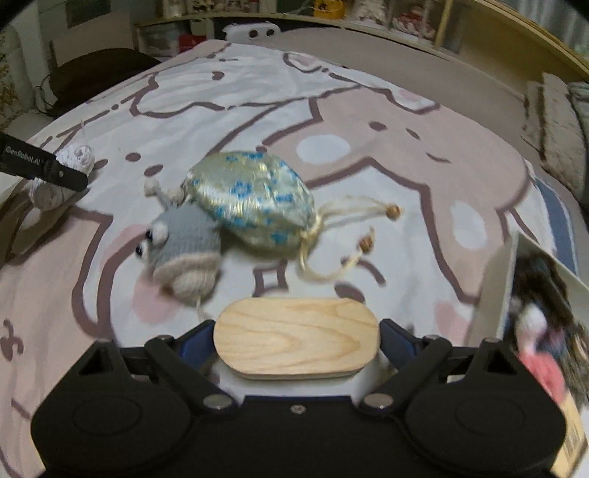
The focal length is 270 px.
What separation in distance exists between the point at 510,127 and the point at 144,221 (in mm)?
740

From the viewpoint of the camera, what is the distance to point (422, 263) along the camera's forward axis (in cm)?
20.3

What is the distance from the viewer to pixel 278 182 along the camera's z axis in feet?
0.619

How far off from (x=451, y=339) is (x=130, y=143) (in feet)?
1.216

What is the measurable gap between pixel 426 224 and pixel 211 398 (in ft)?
0.738

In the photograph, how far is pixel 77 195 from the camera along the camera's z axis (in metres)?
0.205

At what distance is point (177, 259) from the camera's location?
0.145 meters

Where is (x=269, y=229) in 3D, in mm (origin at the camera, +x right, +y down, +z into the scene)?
(-19, -16, 169)

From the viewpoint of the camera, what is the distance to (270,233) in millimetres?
171

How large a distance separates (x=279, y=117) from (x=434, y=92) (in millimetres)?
393

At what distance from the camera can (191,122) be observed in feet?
0.928

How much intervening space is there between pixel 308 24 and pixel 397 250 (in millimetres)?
1067

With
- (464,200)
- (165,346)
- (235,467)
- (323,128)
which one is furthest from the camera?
(323,128)

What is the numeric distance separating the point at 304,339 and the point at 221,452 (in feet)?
0.273

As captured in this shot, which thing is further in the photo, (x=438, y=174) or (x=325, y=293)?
(x=438, y=174)

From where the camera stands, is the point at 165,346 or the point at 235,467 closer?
the point at 235,467

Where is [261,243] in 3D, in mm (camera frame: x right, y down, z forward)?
(-25, -8, 176)

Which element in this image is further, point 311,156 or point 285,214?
point 311,156

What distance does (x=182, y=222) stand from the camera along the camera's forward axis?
0.493 ft

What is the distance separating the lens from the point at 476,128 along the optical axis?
34.3 centimetres

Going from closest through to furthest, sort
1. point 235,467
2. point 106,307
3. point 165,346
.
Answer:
point 235,467 < point 165,346 < point 106,307

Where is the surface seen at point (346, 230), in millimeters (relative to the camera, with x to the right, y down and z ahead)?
(36, -20, 215)

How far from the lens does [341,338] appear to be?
0.123 m
